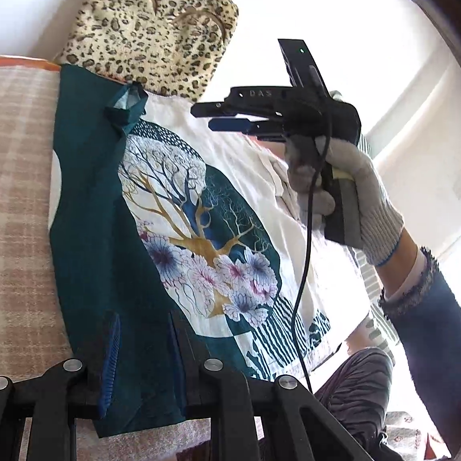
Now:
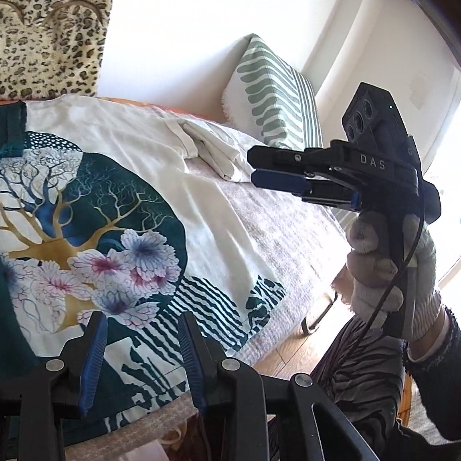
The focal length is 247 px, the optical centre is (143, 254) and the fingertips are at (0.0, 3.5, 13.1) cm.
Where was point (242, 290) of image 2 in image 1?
[308, 317]
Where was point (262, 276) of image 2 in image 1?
[319, 310]
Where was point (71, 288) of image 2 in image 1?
[216, 283]
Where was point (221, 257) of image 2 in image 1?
[297, 288]
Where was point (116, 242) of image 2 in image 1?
[241, 255]
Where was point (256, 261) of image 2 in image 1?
[317, 298]
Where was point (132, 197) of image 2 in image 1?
[247, 219]
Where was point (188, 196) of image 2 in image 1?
[281, 232]
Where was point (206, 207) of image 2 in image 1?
[291, 245]
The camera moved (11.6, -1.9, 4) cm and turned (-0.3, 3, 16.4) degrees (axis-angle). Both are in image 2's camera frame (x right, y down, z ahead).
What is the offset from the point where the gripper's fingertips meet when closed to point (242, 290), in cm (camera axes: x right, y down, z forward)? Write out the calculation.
Match in image 1: (308, 317)
Lens distortion: too large to triangulate
Estimated depth ≈ 23.1 cm
Right of the camera ≈ 10.0 cm
Down from the camera ≈ 3.7 cm
Offset = (right, down, depth) − fingertips = (10.0, 3.7, 23.1) − (0.0, 3.5, 13.1) = (10.0, 0.2, 10.0) cm
Between the fingers? no
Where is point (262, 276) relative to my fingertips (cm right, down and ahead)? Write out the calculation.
Match in image 1: (319, 310)
Lens distortion: too large to triangulate
Estimated depth ≈ 25.3 cm
Right of the camera ≈ 13.4 cm
Down from the camera ≈ 2.6 cm
Offset = (right, down, depth) − fingertips = (13.4, 2.6, 25.3) − (0.0, 3.5, 13.1) = (13.4, -0.9, 12.2) cm
Between the fingers? no
